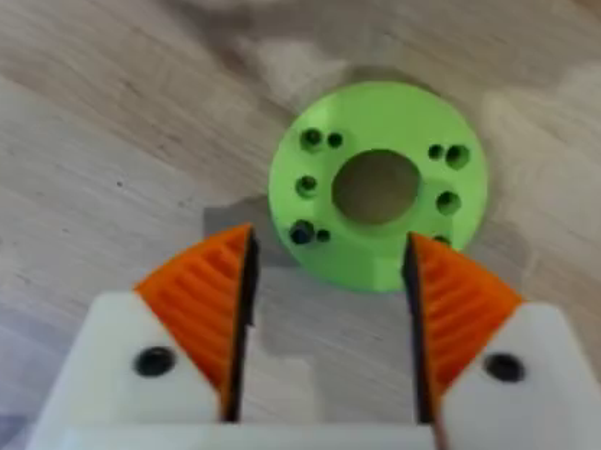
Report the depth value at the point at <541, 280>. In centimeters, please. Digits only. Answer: 24.2
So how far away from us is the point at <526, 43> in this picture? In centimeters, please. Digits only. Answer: 21.5
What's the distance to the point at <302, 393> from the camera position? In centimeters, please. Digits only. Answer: 26.3
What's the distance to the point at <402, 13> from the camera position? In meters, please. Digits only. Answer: 0.214
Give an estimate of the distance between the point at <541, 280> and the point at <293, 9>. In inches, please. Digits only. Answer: 6.5
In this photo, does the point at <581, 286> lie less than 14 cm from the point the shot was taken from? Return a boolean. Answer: False
